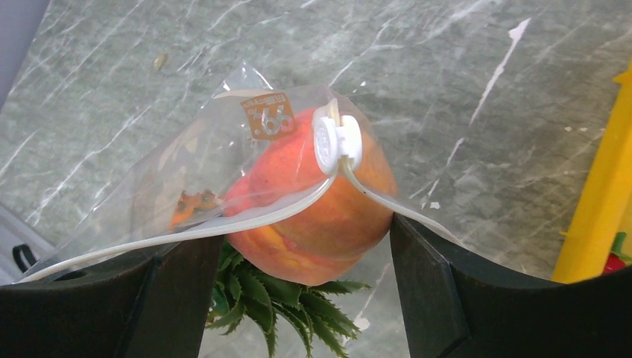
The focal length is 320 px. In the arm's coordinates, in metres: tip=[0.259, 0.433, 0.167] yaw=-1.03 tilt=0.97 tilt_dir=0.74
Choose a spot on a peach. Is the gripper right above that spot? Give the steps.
Peach: pixel (305, 249)
Going straight down, the gripper lands at: (309, 218)
Error right in the picture ≈ 0.005 m
Error up in the picture ≈ -0.011 m
Picture right, in the arm's axes = (cos(yaw), sin(yaw)) = (cos(-1.03), sin(-1.03)) = (0.515, -0.857)
Picture up, in the arm's axes = (-sin(yaw), cos(yaw)) = (0.857, 0.515)
Move = error right * picture right + error up * picture up = 0.005 * (0.515, -0.857) + (-0.011) * (0.857, 0.515) = (-0.007, -0.010) m
New position = tip + move = (0.259, 0.433) + (-0.007, -0.010) = (0.252, 0.423) m
Length of the move = sqrt((-0.007)^2 + (-0.010)^2) = 0.012 m
Lined up (within 0.02 m)? 0.012 < 0.02, so yes
